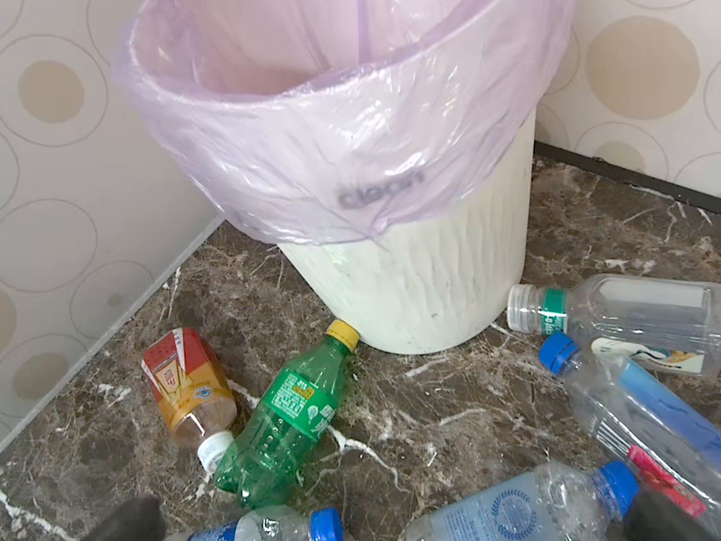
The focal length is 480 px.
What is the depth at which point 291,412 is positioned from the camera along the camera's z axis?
403 millimetres

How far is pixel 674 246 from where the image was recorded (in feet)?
1.432

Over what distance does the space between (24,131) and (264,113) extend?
410 mm

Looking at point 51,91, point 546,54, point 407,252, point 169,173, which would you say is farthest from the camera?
point 169,173

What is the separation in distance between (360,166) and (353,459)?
11.01 inches

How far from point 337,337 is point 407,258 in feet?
0.491

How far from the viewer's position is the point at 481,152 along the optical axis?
249 millimetres

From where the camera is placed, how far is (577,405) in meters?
0.365

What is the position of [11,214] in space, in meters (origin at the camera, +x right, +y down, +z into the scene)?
(-0.360, -0.056, 0.522)

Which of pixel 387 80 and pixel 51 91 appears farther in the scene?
pixel 51 91

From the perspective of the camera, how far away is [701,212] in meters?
0.446

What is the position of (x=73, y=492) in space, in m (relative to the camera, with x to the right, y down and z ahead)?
(-0.275, 0.199, 0.496)

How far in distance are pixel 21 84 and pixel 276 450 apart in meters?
0.411

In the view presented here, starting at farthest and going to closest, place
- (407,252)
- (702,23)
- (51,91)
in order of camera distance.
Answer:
(51,91), (702,23), (407,252)

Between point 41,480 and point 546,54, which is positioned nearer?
point 546,54

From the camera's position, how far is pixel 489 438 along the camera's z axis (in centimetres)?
40.1

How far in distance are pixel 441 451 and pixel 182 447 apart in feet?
0.830

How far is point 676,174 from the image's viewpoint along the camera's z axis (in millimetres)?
490

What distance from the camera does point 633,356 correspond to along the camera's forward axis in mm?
366

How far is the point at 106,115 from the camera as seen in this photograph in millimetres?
549

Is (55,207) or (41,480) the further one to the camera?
(55,207)

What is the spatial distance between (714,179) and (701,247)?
0.287 ft

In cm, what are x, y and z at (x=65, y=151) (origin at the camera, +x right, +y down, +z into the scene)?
(-31.5, -12.2, 53.5)
